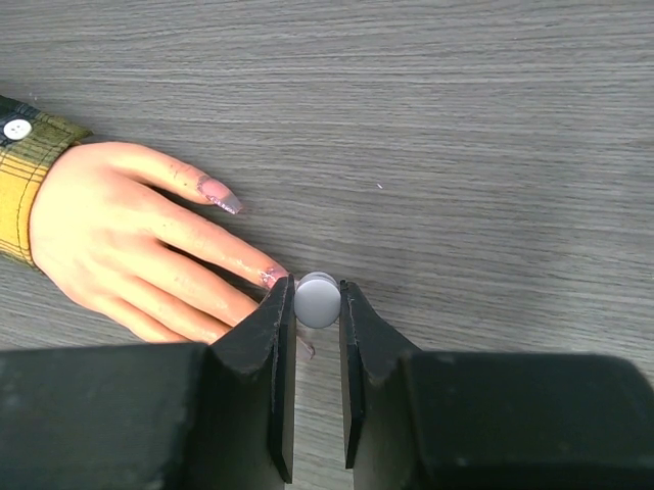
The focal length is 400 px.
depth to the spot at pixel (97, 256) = 18.3 centimeters
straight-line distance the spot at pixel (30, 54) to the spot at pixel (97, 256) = 18.4 centimeters
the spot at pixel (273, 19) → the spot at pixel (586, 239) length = 18.9 centimeters
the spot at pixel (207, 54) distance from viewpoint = 22.6 centimeters
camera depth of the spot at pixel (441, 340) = 16.6 centimeters
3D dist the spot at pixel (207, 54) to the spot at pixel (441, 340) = 19.7 centimeters
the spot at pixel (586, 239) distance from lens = 15.8 centimeters
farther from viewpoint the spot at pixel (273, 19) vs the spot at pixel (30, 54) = the spot at pixel (30, 54)
